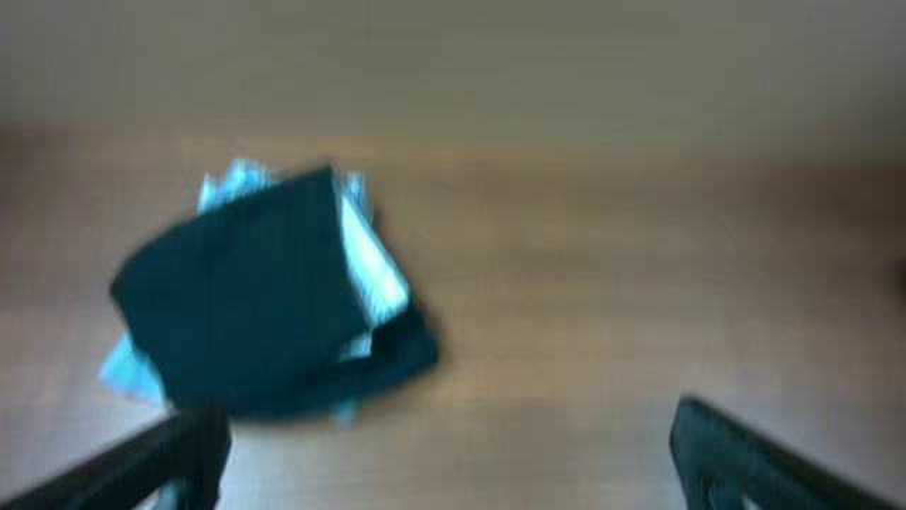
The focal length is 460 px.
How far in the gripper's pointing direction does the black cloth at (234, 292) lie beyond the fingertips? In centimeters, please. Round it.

About 28 cm along the axis.

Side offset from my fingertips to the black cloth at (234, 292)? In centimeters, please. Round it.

I'd say 20 cm left.

